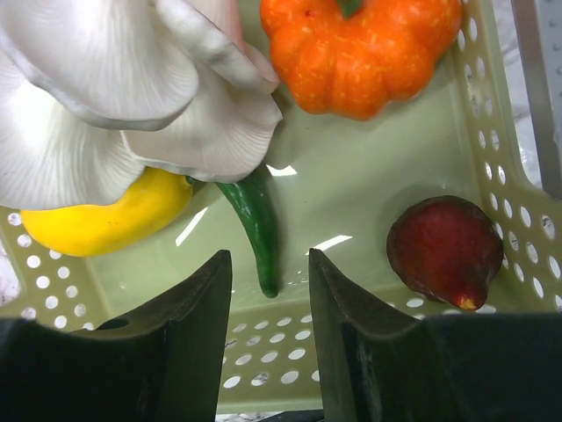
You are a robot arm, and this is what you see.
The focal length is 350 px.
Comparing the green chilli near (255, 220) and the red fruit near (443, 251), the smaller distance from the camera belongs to the red fruit.
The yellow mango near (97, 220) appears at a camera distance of 7 inches.
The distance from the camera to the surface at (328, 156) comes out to 8 inches.
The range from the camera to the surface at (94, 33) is 4 inches.
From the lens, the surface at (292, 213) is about 8 inches away.
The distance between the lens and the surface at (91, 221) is 7 inches.
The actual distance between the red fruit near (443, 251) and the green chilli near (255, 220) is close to 4 inches.
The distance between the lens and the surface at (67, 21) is 4 inches.
